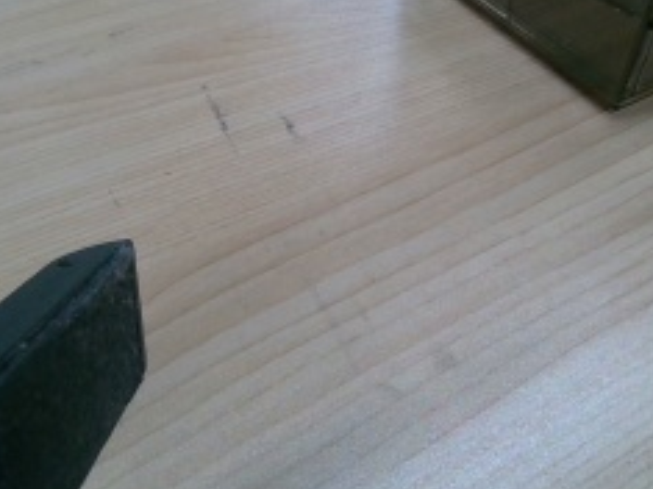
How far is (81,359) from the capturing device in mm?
78

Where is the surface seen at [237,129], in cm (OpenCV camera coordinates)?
(-3.1, -4.1, 21.3)

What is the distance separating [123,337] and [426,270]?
0.324 feet

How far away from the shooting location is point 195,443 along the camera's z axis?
144 millimetres

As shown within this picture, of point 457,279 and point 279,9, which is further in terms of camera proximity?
point 279,9

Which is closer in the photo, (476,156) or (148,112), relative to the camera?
(476,156)

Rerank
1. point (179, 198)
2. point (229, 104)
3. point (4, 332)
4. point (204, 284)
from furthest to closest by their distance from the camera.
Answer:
point (229, 104)
point (179, 198)
point (204, 284)
point (4, 332)

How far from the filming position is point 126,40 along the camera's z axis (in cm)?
25.2

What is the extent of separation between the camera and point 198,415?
148mm

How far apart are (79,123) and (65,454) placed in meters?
0.172

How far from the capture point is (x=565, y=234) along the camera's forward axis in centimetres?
17.5

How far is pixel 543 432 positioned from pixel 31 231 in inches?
6.20

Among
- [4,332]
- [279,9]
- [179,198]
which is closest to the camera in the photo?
[4,332]

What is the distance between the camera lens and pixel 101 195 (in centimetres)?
19.7

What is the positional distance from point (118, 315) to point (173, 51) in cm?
18.3

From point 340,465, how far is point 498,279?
0.067 meters

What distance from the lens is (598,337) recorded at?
0.504 ft

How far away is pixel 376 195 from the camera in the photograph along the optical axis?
18.9 cm

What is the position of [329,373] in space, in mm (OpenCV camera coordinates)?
(1, 32, 153)

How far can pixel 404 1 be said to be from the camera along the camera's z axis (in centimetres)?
25.7

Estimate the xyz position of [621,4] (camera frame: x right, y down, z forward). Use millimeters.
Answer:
(90, -74, 180)

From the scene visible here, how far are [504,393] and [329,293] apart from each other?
2.07 inches

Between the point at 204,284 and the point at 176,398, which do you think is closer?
the point at 176,398
